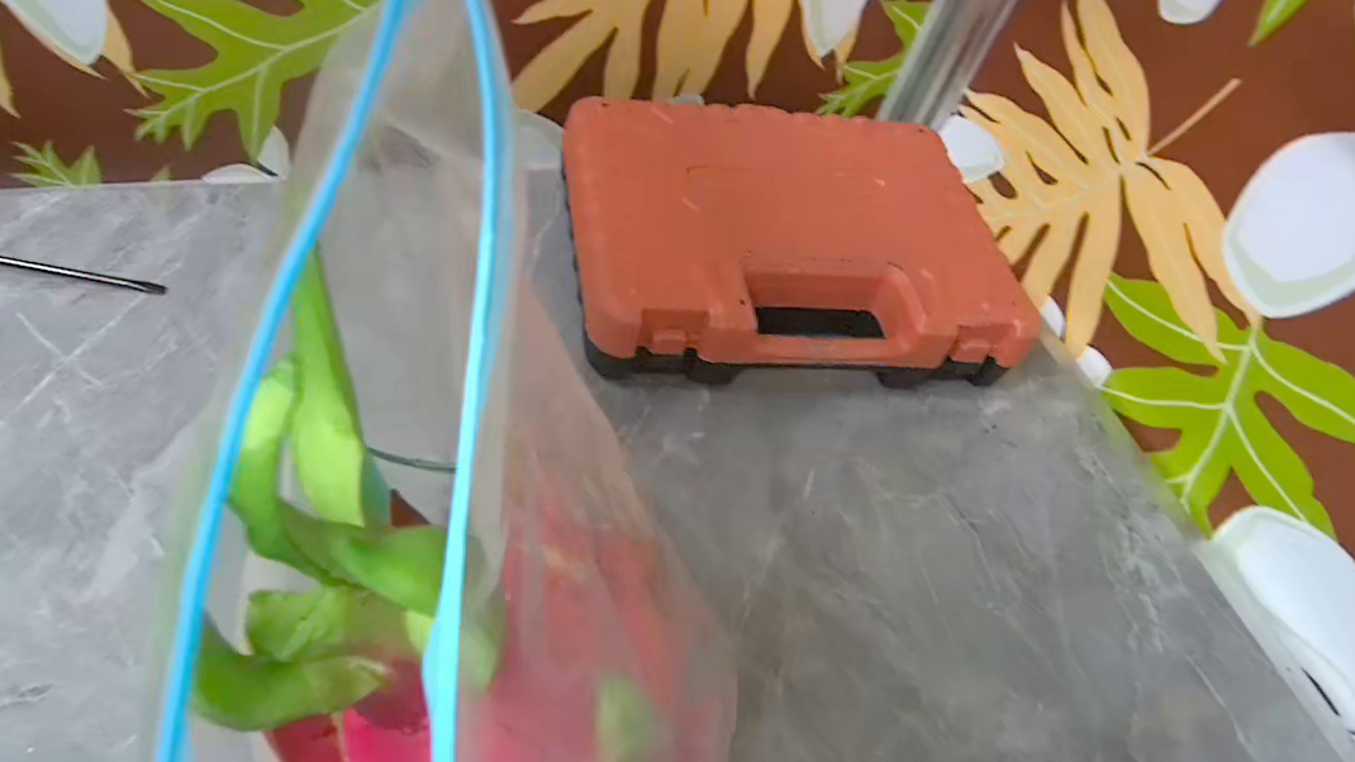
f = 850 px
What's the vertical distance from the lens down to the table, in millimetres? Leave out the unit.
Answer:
374
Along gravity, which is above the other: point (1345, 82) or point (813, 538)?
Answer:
point (1345, 82)
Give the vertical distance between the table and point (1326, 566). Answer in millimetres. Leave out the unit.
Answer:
26
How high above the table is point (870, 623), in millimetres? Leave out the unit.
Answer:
0
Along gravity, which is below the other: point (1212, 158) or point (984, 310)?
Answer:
point (984, 310)
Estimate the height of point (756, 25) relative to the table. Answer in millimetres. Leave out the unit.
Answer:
69
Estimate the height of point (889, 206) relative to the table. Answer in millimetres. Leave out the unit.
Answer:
57
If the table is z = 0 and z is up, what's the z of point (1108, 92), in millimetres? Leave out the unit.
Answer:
112
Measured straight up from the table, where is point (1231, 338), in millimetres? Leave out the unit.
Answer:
68
